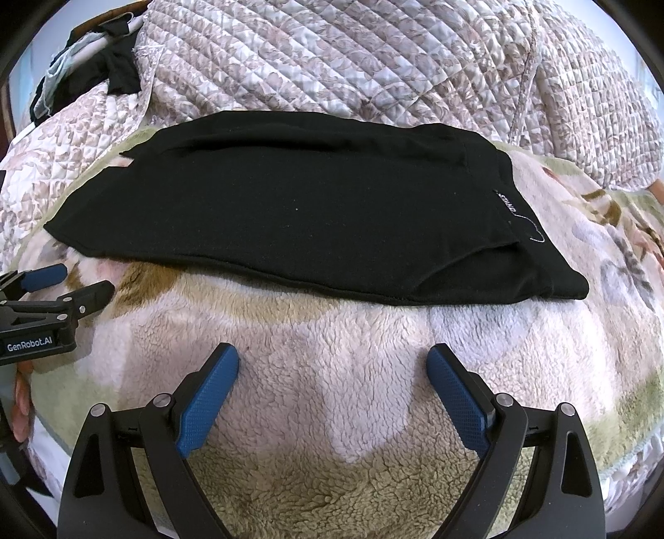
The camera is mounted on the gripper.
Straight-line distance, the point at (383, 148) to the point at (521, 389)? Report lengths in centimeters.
25.2cm
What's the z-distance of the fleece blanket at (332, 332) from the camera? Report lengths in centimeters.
11.8cm
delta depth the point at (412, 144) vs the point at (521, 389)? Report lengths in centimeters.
15.6cm
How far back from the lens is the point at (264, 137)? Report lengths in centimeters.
25.1cm
